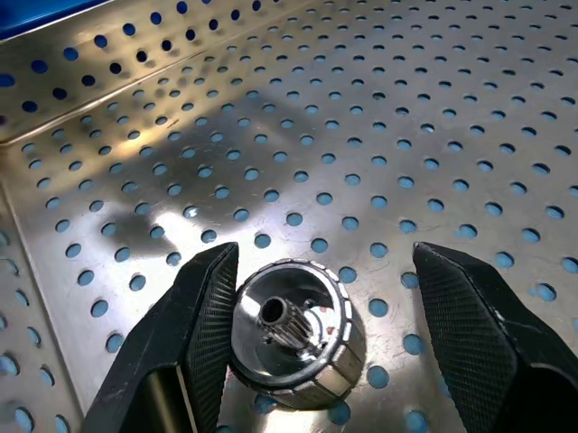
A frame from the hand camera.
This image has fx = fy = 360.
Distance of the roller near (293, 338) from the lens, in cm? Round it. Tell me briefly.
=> Along the camera's viewing axis, the roller near (293, 338) is 9 cm out.
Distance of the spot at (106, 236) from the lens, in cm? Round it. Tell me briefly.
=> Along the camera's viewing axis, the spot at (106, 236) is 14 cm out.
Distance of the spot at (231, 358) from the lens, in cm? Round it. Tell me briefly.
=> Along the camera's viewing axis, the spot at (231, 358) is 9 cm out.
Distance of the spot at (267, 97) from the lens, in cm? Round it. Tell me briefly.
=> Along the camera's viewing axis, the spot at (267, 97) is 18 cm out.
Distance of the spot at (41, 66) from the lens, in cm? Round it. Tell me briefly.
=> Along the camera's viewing axis, the spot at (41, 66) is 17 cm out.
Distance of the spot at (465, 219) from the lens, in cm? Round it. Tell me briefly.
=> Along the camera's viewing axis, the spot at (465, 219) is 13 cm out.
